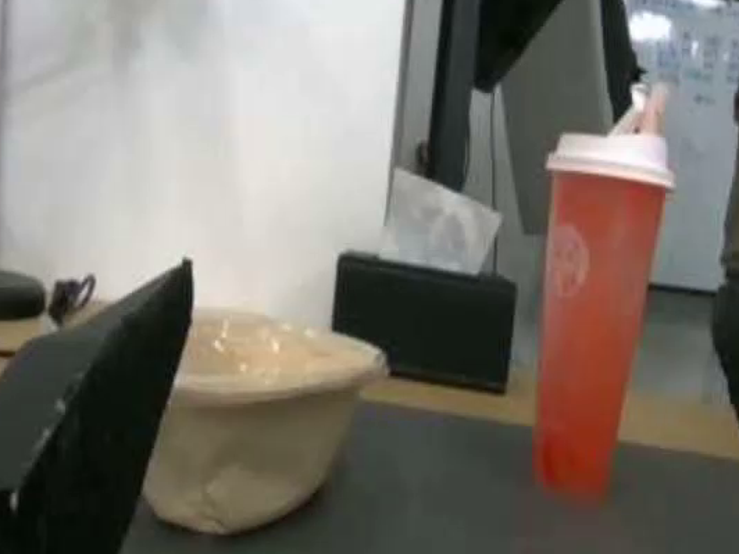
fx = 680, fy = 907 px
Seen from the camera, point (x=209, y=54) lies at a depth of 35.8 inches.
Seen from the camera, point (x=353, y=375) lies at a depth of 13.9 inches.
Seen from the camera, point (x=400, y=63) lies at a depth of 35.5 inches.
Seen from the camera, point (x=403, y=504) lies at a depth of 16.6 inches.
